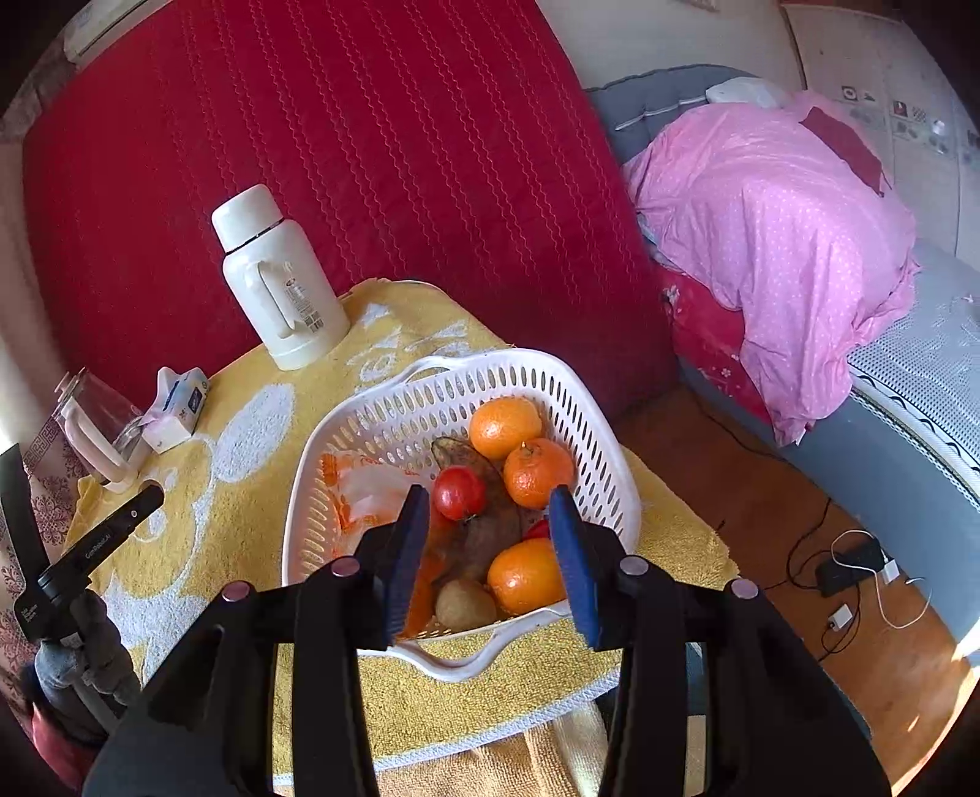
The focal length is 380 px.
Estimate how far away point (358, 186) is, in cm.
75.6
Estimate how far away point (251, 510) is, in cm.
28.9
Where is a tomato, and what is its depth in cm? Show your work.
Pixel: (457, 491)
Edges: (459, 465), (459, 520)
Size in pixels = 520 - 465 = 55 px
Real size ≈ 2.9 cm
Depth = focal length × real size / size in pixels = 380 × 2.9 / 55 = 20.0 cm
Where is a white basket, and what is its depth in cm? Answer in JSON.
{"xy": [392, 422], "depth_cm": 24.8}
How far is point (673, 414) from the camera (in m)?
1.12
